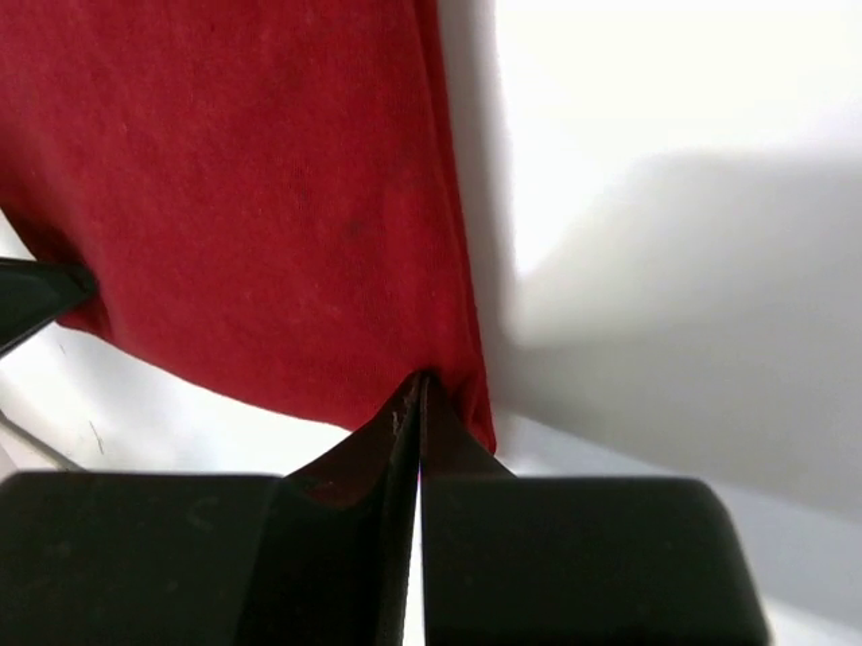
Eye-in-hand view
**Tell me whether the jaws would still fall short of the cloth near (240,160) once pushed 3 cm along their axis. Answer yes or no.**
Yes.

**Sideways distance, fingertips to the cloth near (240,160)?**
5 cm to the left.

